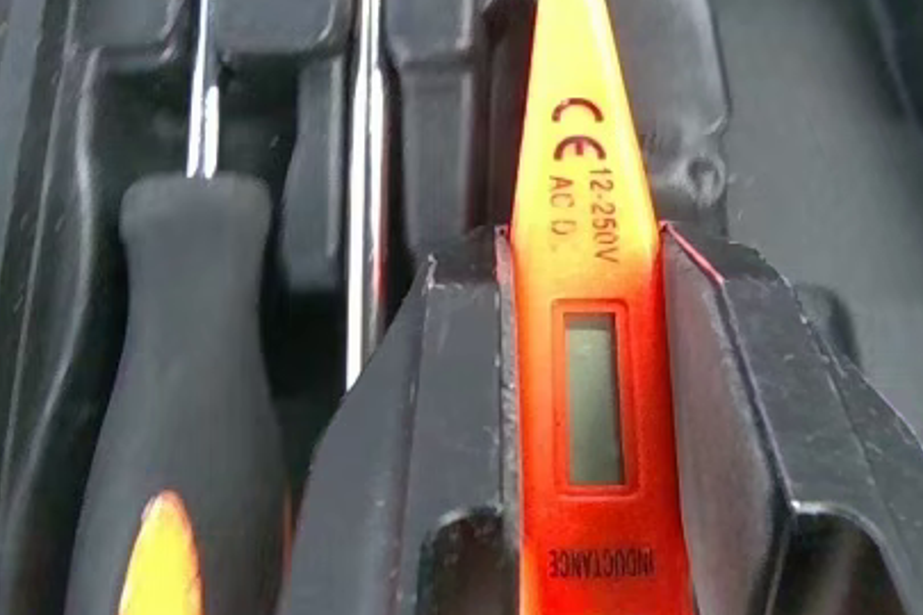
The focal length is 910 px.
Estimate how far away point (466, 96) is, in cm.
12.1
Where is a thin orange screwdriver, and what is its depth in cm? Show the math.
Position in the image: (584, 324)
Endpoints: (516, 277), (660, 275)
Size in pixels = √((660 - 516)² + (277 - 275)²) = 144 px
Real size ≈ 1.5 cm
Distance = focal length × real size / size in pixels = 910 × 1.5 / 144 = 9.5 cm
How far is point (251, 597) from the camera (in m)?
0.099
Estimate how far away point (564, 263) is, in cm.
9.4
